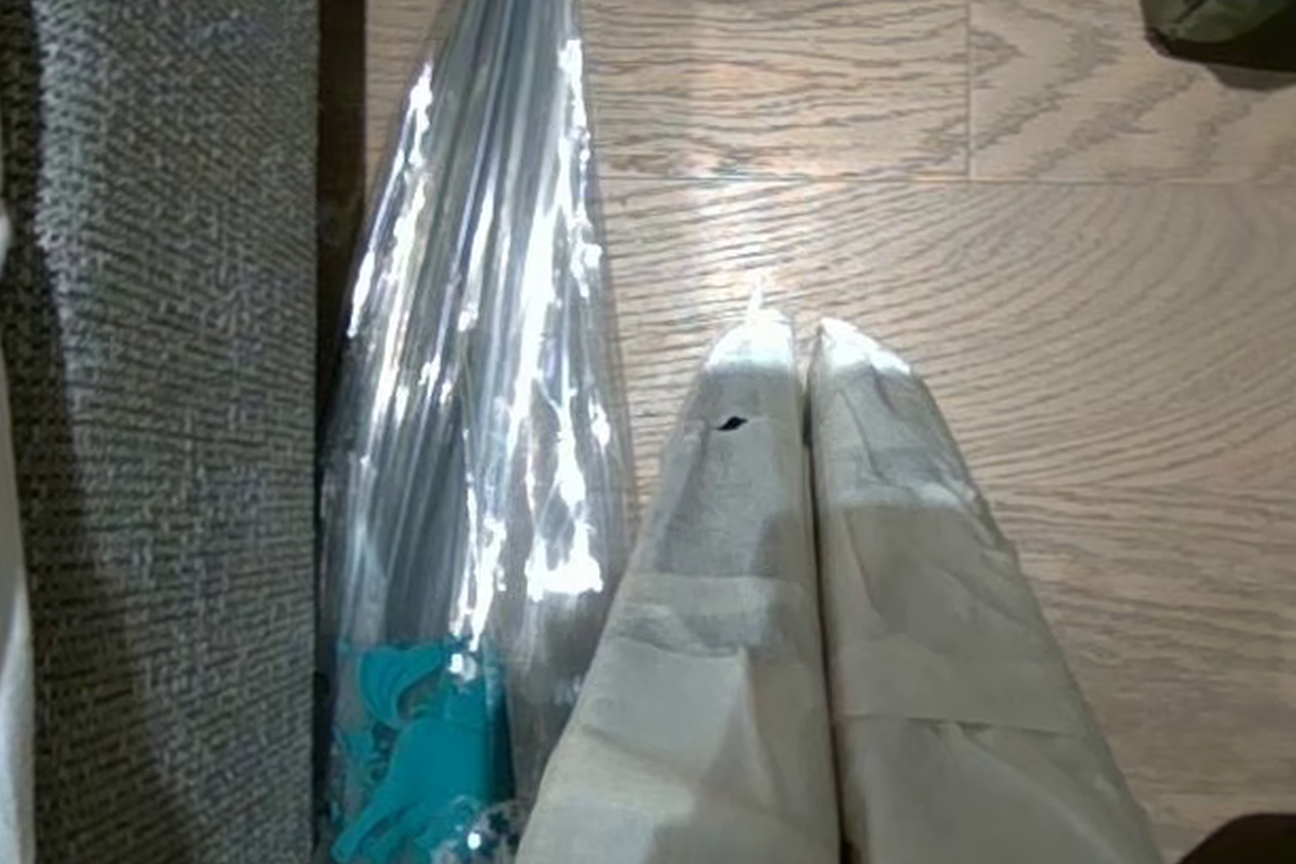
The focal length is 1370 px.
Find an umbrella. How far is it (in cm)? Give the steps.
Position in the image: (473, 452)
Edges: (341, 375), (616, 380)
Apparent size = sqrt((616 - 341)^2 + (380 - 375)^2) = 275 px
Real size ≈ 11.1 cm
Depth = focal length * real size / apparent size = 1370 * 11.1 / 275 = 55.3 cm
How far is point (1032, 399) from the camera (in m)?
0.589
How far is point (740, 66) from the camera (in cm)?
59.7
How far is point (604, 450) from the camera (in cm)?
56.3
